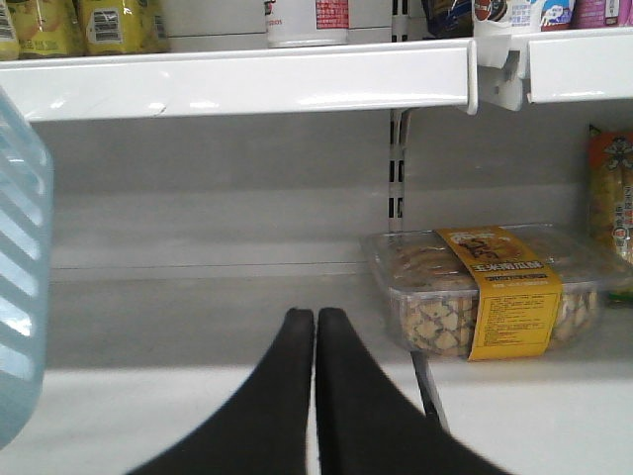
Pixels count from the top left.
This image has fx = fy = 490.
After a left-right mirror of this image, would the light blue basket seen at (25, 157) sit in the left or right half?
right
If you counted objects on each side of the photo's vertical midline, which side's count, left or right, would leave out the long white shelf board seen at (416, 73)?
left
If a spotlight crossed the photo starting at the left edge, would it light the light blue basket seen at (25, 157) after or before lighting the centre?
before
